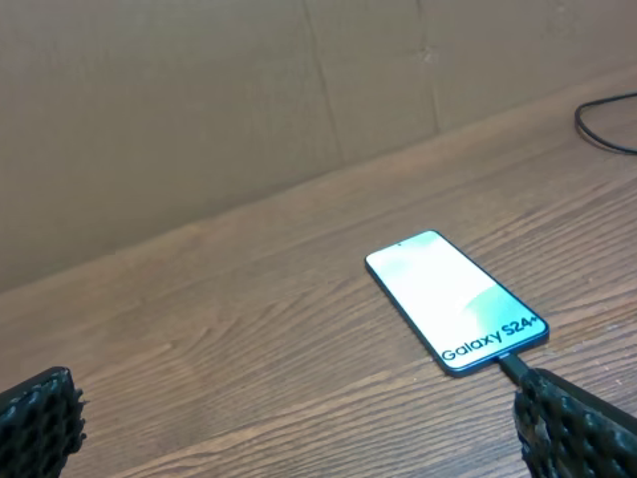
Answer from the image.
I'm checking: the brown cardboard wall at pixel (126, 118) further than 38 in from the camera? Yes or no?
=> No.
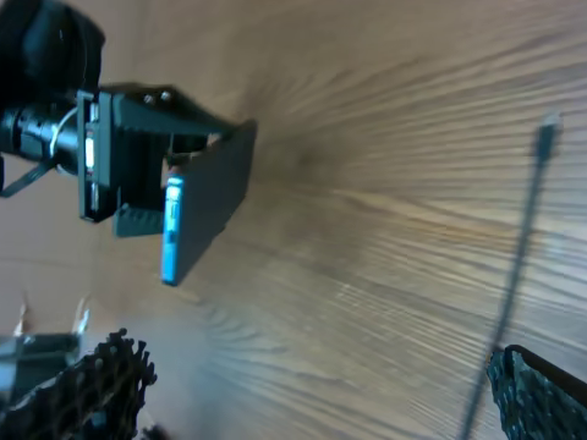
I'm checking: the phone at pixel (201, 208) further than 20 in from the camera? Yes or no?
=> No.
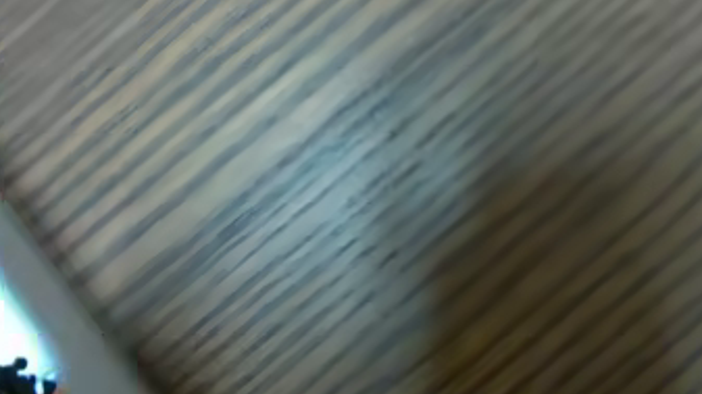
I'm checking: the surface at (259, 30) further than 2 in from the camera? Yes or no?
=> Yes.
